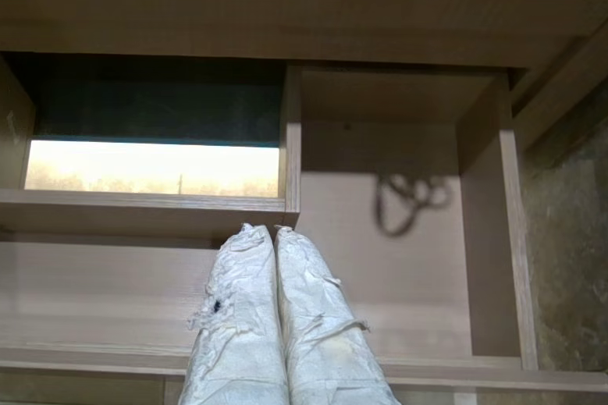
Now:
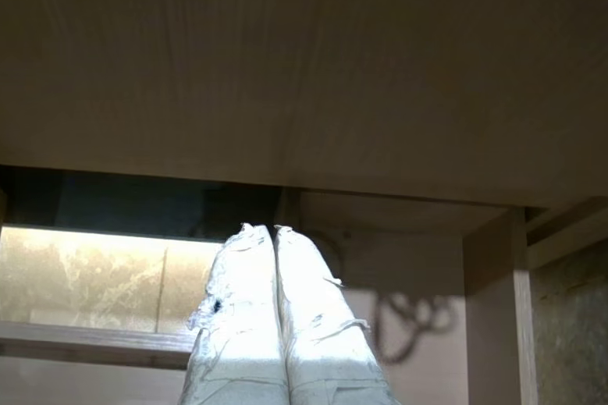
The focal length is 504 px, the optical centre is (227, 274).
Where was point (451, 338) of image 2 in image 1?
[448, 212]
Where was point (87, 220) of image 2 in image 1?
[108, 124]
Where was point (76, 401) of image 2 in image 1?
[106, 278]
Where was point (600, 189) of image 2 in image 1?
[567, 27]
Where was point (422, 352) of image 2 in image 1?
[421, 225]
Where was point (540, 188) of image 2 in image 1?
[513, 33]
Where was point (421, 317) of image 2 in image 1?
[420, 196]
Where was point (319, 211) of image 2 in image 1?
[319, 96]
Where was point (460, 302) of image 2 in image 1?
[455, 181]
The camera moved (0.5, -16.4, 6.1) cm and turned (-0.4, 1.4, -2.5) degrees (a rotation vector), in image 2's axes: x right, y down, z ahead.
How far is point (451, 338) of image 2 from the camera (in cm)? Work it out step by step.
Same point in image 1: (448, 212)
Lens distortion: small
With the camera's turn undone = (448, 212) rotated by (0.4, -1.4, 2.5) degrees = (436, 218)
Parallax in y = 218 - 338 = -120 px
Pixels from centre = 218 - 274 = -56 px
Depth = (focal length * move down - pixels from centre * move ahead) / parallax = (504 * (-16.4) - (-56) * 6.1) / (-120) = (-8265.6 - (-341.6)) / (-120) = -7924 / (-120) = 66.0 cm
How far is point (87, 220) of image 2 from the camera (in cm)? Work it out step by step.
Same point in image 1: (108, 124)
Lens distortion: small
With the camera's turn undone = (108, 124) rotated by (0.4, -1.4, 2.5) degrees = (101, 114)
Parallax in y = 114 - 220 = -106 px
Pixels from centre = 114 - 274 = -160 px
Depth = (focal length * move down - pixels from centre * move ahead) / parallax = (504 * (-16.4) - (-160) * 6.1) / (-106) = (-8265.6 - (-976)) / (-106) = -7289.6 / (-106) = 68.8 cm
